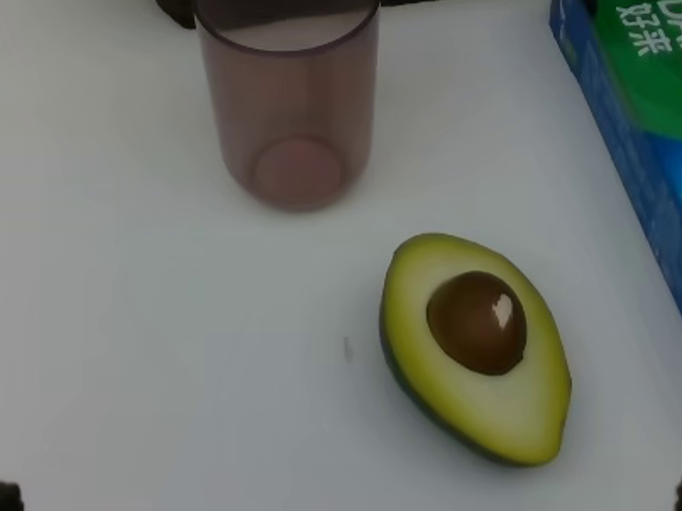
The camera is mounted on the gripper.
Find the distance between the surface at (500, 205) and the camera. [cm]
The camera is 43.2 centimeters from the surface at (500, 205).

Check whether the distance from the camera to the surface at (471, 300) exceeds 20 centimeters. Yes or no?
Yes.

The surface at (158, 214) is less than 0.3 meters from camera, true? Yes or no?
No.

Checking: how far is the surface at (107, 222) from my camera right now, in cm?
I'd say 42.1 centimeters.

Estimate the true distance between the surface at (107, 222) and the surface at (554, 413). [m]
approx 0.194 meters

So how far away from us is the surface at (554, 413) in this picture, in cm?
Estimated at 35.3 centimeters.

